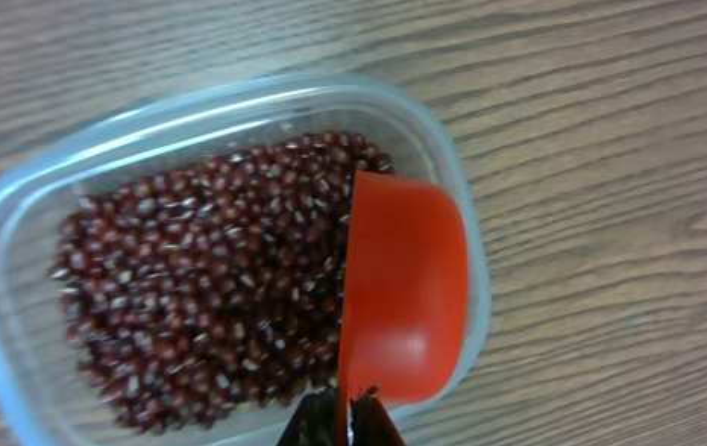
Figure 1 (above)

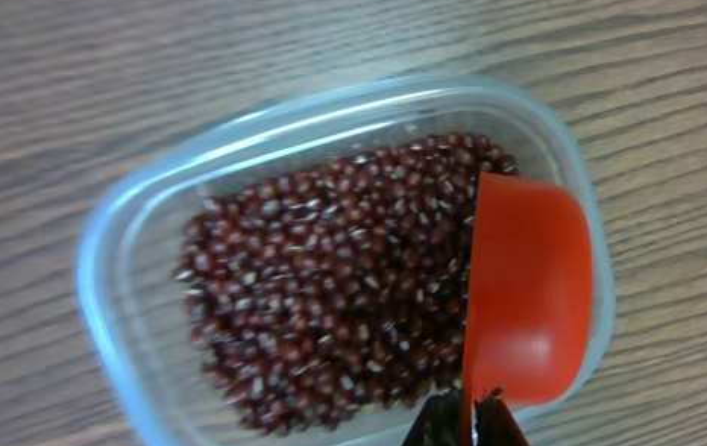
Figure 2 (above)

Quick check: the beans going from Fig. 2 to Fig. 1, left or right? left
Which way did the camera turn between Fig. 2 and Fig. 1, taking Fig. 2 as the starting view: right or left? right
